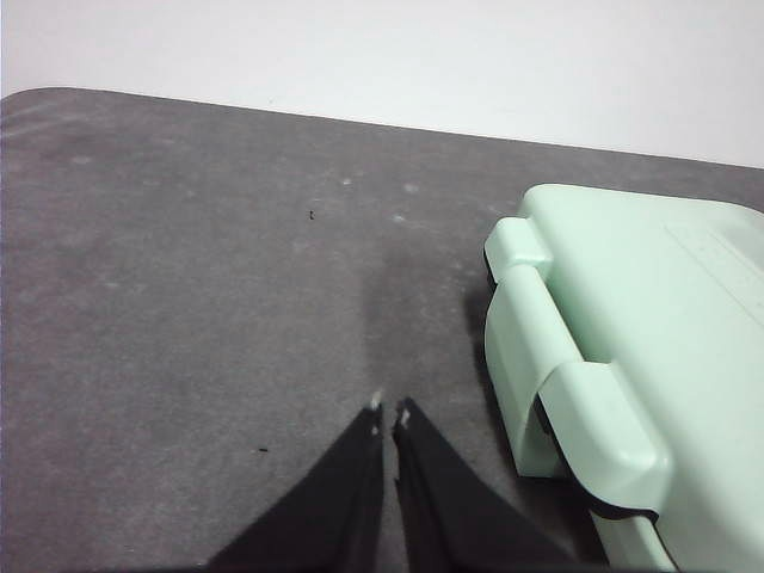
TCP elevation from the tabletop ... 4.6 inches
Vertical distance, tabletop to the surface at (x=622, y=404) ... 3.2 inches
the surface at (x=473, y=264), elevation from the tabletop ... 0.0 inches
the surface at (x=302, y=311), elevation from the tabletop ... 0.0 inches
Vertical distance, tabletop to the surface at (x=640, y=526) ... 2.2 inches
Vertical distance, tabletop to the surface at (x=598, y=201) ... 3.5 inches
